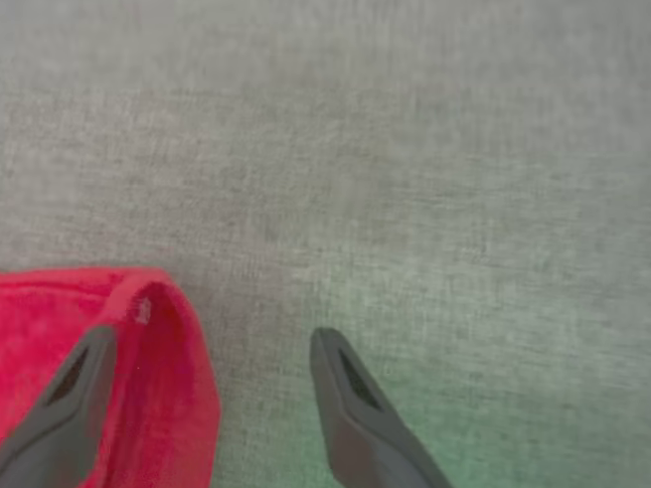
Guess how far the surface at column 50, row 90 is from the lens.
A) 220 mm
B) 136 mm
B
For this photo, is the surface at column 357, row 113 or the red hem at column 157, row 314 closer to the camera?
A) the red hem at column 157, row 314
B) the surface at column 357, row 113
A
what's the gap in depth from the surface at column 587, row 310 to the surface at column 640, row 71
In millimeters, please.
26 mm
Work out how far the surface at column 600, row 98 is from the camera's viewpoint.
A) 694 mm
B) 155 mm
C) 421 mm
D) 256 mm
B
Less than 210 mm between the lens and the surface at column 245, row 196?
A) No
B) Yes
B
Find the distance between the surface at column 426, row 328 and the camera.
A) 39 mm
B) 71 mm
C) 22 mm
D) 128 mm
D
